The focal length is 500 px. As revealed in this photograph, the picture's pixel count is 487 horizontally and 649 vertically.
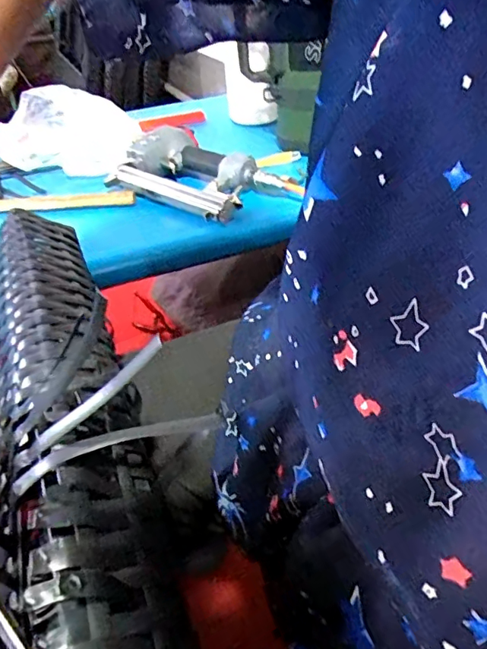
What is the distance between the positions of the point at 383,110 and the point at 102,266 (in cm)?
50.4

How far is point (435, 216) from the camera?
158 millimetres

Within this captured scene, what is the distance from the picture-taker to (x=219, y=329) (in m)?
0.49

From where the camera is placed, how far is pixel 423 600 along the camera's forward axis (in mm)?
163

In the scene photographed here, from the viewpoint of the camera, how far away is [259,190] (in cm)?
71.4

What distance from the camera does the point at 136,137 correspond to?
99.9 centimetres

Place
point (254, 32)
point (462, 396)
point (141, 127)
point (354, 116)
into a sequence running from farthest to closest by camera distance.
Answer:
point (141, 127) → point (254, 32) → point (354, 116) → point (462, 396)

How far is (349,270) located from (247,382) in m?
0.22

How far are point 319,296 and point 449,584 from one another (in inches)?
4.42

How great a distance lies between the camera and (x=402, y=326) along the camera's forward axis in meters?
0.17

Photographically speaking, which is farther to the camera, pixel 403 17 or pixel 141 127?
pixel 141 127

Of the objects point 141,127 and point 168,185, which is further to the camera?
point 141,127

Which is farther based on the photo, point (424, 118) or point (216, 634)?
point (216, 634)

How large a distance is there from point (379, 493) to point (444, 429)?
40 millimetres

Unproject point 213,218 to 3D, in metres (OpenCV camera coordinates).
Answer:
(-0.039, -0.140, 0.646)

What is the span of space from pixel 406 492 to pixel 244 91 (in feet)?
2.96

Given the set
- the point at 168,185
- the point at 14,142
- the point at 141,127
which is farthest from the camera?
the point at 141,127

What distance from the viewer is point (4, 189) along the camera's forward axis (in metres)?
0.81

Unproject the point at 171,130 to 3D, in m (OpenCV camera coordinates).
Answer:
(-0.117, -0.316, 0.797)

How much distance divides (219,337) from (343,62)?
1.064 ft

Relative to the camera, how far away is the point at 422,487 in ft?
0.56

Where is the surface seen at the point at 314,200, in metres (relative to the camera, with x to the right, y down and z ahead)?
(0.030, -0.052, 0.204)

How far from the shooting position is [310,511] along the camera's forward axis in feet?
0.93
